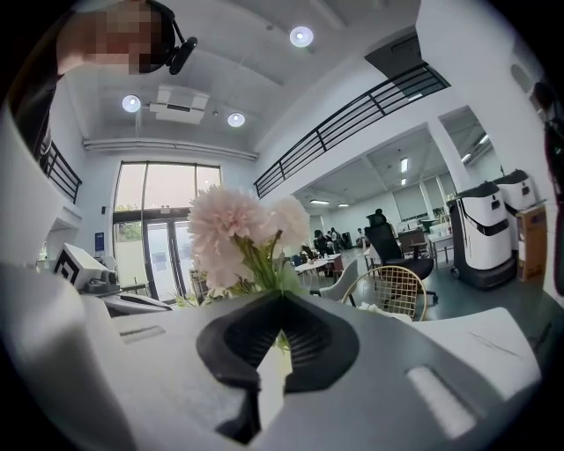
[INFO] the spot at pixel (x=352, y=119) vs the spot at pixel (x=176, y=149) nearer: spot at pixel (x=352, y=119)
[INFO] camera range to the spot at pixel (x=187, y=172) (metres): 3.83
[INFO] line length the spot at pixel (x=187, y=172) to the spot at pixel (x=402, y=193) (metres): 8.65
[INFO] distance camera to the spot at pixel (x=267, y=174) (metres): 4.63
